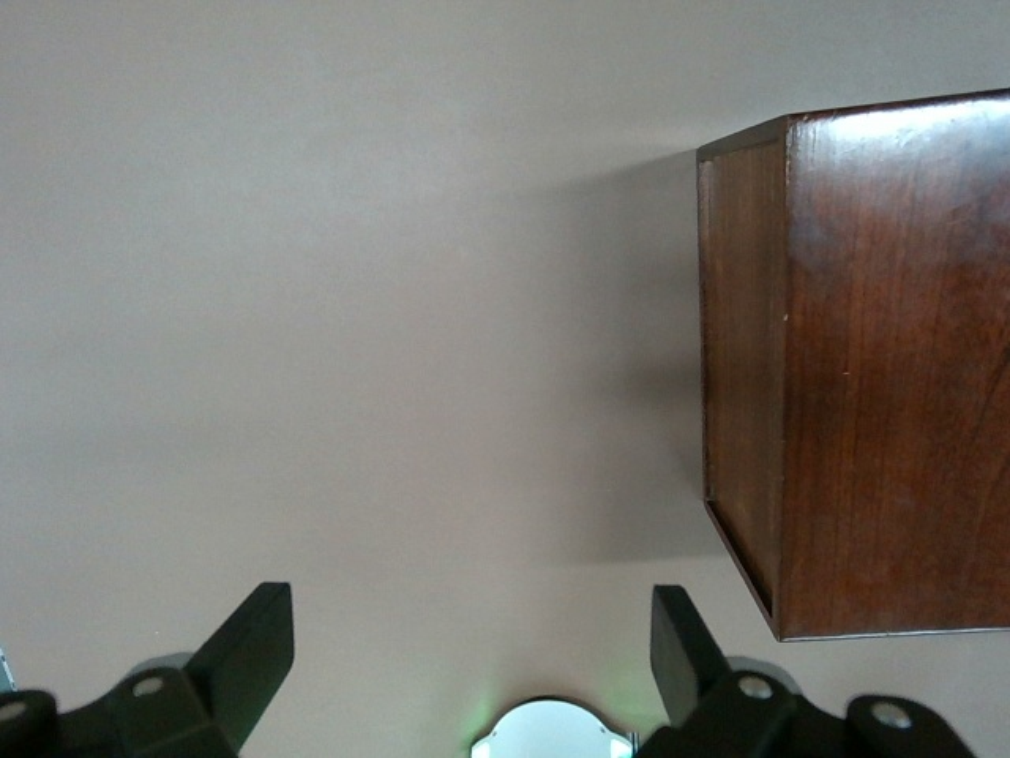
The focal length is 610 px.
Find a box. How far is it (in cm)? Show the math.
Location: (868, 363)
Edges: (852, 110), (864, 635)
Size in pixels = sqrt((864 - 852)**2 + (635 - 110)**2) = 525 px
True size ~ 34.1 cm
Depth = focal length * true size / size in pixels = 610 * 34.1 / 525 = 39.6 cm
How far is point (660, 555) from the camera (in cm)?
65.0
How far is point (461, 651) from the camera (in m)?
0.699
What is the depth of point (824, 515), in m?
0.399
